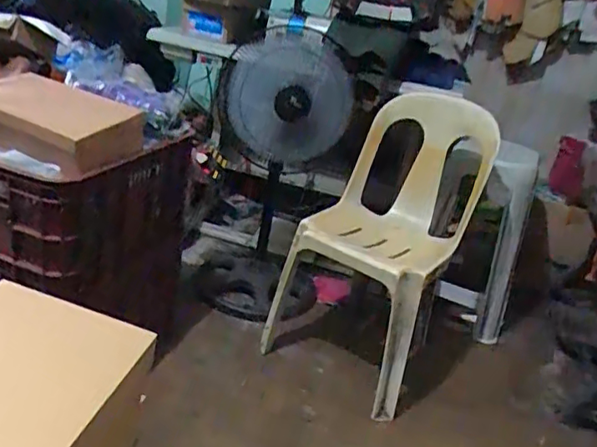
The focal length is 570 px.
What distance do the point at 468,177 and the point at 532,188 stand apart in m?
0.21

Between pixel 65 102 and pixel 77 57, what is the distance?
740 millimetres

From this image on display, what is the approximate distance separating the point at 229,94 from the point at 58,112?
56.4 centimetres

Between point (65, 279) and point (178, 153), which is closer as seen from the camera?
point (65, 279)

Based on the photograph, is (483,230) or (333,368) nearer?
(333,368)

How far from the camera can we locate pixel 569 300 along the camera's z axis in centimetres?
192.6

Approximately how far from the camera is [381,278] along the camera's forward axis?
1405mm

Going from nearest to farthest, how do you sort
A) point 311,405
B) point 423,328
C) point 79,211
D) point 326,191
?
point 79,211
point 311,405
point 423,328
point 326,191

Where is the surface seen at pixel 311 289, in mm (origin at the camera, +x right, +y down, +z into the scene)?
(44, 234, 2004)

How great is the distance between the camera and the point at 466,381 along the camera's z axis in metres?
1.64

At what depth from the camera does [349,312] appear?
6.228ft

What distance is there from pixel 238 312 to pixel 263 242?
0.41 m

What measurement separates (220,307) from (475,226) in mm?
973

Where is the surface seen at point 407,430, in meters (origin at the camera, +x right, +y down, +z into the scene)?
(0.283, 0.537, 1.474)

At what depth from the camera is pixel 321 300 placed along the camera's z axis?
1969mm

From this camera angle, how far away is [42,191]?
104.6 centimetres

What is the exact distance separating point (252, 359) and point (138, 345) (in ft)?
2.17

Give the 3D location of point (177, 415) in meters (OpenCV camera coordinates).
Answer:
(-0.302, 0.480, 1.420)

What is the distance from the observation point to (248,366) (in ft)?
5.26

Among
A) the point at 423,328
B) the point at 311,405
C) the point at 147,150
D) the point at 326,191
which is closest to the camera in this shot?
the point at 147,150

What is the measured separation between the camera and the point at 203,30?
169.1 cm

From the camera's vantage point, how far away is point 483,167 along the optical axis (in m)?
1.61

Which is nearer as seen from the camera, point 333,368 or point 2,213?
point 2,213
